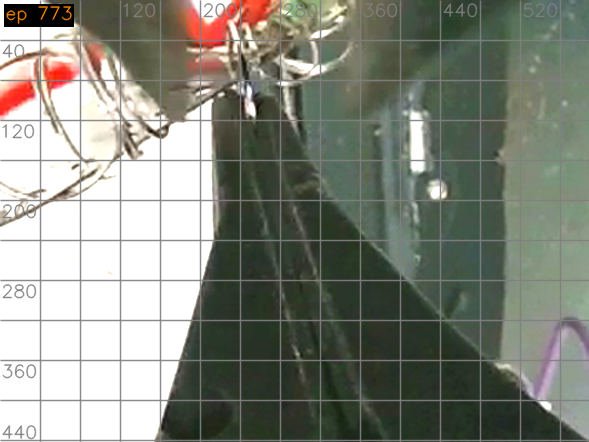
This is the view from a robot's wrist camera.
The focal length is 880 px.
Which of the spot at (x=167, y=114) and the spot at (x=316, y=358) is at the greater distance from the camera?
the spot at (x=167, y=114)
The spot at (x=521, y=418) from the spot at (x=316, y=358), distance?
2.5 centimeters
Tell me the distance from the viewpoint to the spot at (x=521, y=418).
8.4 centimeters
